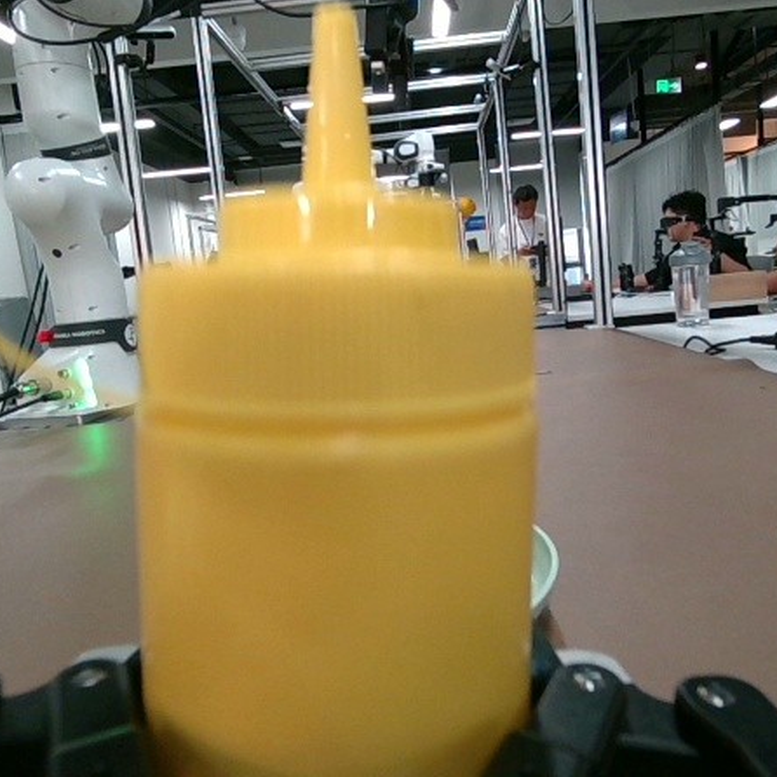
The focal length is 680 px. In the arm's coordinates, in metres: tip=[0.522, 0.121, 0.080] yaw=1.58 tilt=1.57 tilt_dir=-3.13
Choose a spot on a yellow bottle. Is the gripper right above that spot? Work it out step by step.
Yellow bottle: at (338, 464)
Where the gripper would land: below the image
Error right in the image ≈ 0.008 m
Error up in the image ≈ -0.079 m (as if seen from straight overhead; perspective puts the point's pixel above the landing spot)
Image right, in the arm's axes = (cos(yaw), sin(yaw)) = (cos(1.58), sin(1.58)) = (-0.009, 1.000)
Image up, in the arm's axes = (-sin(yaw), cos(yaw)) = (-1.000, -0.009)
Move = error right × image right + error up × image up = 0.008 × (-0.009, 1.000) + (-0.079) × (-1.000, -0.009) = (0.079, 0.009) m
New position = tip + move = (0.522, 0.121) + (0.079, 0.009) = (0.601, 0.130) m
Length of the move = √(0.079² + 0.009²) = 0.080 m
Lined up (within 0.02 m)? 0.080 ≥ 0.02, so no
